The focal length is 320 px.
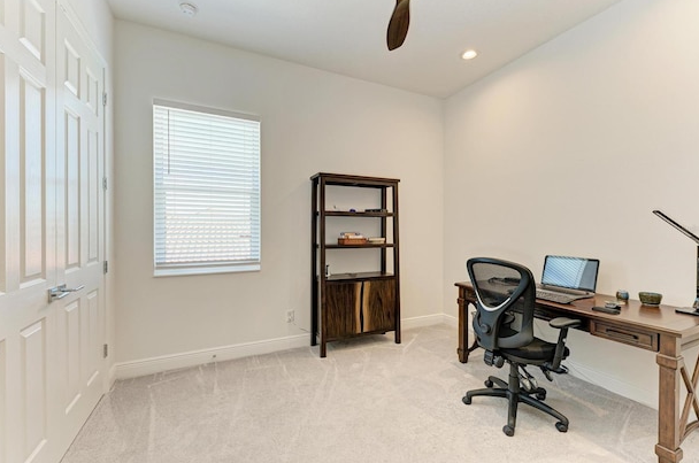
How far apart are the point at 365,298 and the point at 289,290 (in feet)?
2.68

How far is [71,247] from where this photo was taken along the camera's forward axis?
190cm

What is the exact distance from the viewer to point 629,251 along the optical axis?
2427mm

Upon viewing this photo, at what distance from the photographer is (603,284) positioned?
2.59 meters

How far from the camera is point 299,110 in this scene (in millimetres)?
3438

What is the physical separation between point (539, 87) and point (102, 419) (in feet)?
14.7

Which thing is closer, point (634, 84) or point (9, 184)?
point (9, 184)

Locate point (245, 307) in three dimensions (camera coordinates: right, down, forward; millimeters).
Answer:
(-1042, 760, 3208)

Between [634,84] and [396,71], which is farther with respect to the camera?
[396,71]

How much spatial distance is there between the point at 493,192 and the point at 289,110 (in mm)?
2436

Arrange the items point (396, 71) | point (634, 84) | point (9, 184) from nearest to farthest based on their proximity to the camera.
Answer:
point (9, 184), point (634, 84), point (396, 71)

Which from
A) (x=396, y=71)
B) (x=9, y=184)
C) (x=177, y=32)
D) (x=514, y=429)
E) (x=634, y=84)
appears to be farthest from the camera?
(x=396, y=71)

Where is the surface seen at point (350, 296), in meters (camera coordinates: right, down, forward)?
(0.01, 0.69, 3.33)

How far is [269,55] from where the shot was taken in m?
3.26

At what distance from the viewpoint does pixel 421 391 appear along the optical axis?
8.23ft

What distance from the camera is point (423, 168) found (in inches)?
164

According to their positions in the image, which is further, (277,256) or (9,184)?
(277,256)

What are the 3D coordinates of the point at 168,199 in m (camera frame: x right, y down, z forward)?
(-1.66, -0.30, 2.93)

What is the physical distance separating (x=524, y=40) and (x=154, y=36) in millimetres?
3384

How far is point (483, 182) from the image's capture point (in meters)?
3.69

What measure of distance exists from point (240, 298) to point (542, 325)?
2977mm

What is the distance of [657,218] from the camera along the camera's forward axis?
2278mm

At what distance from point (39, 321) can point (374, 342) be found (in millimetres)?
2781
